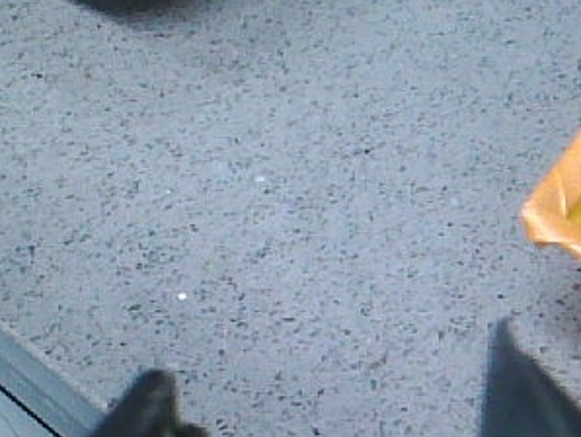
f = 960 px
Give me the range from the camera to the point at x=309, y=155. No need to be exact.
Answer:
approximately 405 millimeters
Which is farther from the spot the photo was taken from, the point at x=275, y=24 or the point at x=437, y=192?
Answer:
the point at x=275, y=24
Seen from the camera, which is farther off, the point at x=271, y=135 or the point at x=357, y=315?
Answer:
the point at x=271, y=135
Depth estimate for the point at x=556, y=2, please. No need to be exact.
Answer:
approximately 453 millimeters
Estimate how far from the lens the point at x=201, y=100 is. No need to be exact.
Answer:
approximately 430 millimeters
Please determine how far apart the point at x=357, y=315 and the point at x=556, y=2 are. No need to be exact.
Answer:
approximately 199 millimeters
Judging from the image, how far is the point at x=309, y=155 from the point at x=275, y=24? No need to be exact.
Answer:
approximately 86 millimeters
